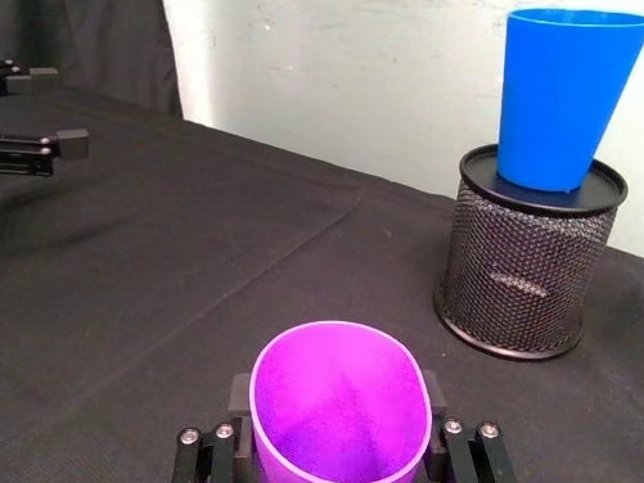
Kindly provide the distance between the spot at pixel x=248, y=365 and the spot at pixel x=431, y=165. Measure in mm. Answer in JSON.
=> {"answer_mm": 586}
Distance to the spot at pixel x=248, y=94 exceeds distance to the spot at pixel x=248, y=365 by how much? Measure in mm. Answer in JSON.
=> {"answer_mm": 668}
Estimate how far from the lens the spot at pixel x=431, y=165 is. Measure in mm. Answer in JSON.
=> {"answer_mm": 796}
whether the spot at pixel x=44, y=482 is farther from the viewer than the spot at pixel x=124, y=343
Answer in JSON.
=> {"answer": false}
